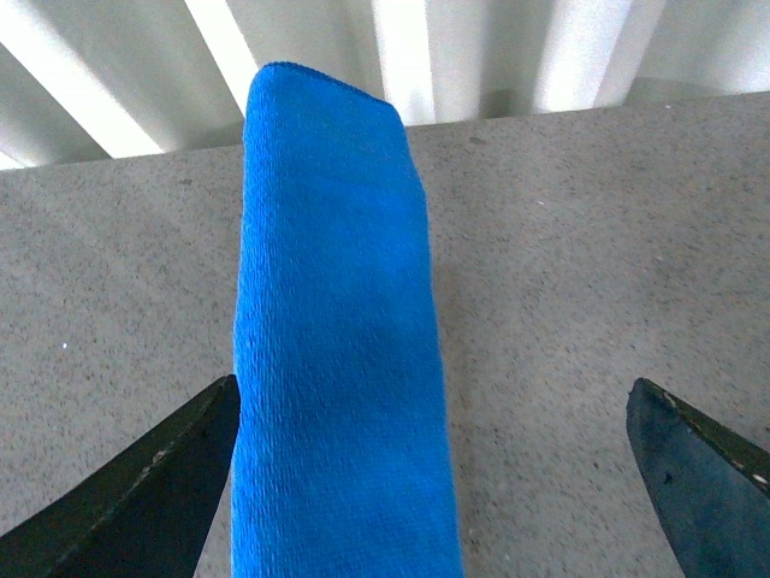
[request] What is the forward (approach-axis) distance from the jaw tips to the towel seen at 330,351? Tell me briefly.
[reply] Approx. 8.4 cm.
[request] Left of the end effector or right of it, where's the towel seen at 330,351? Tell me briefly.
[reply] Left, I think.
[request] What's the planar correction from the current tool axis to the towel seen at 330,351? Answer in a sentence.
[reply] The gripper should go 3.1 cm to the left and 5.0 cm down.
